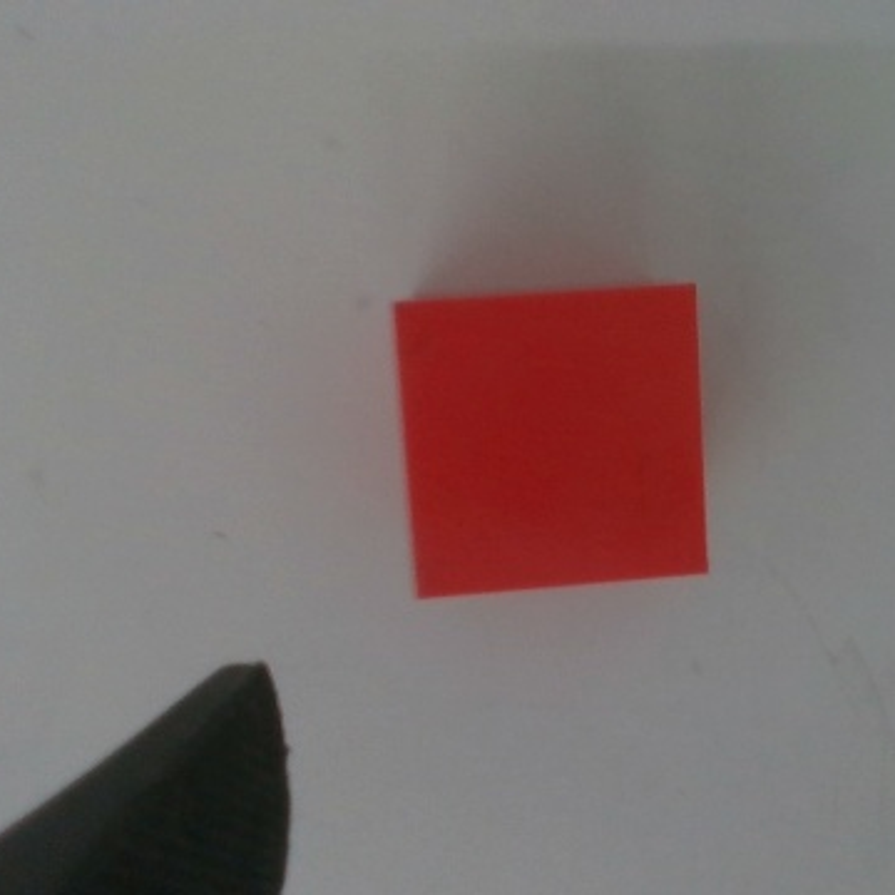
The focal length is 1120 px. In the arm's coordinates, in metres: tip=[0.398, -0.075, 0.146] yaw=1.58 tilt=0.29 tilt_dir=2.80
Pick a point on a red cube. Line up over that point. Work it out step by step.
Red cube: at (550, 436)
Where the gripper would land: (594, 583)
Error right in the picture ≈ -0.006 m
Error up in the picture ≈ 0.024 m
Picture right, in the arm's axes = (cos(yaw), sin(yaw)) = (cos(1.58), sin(1.58)) = (-0.009, 1.000)
Picture up, in the arm's axes = (-sin(yaw), cos(yaw)) = (-1.000, -0.009)
Move = error right × picture right + error up × picture up = -0.006 × (-0.009, 1.000) + 0.024 × (-1.000, -0.009) = (-0.024, -0.006) m
New position = tip + move = (0.398, -0.075) + (-0.024, -0.006) = (0.374, -0.081) m
Distance to move = √((-0.024)² + (-0.006)²) = 0.025 m
Lined up to begin with (within 0.02 m)? 0.025 ≥ 0.02, so no
